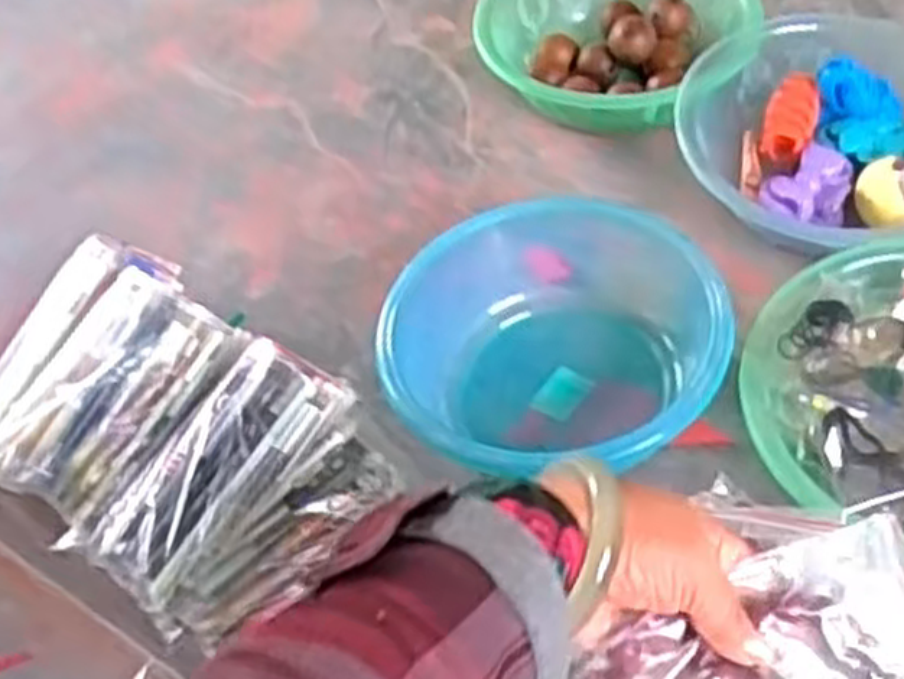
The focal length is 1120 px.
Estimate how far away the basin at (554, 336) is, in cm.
75.2
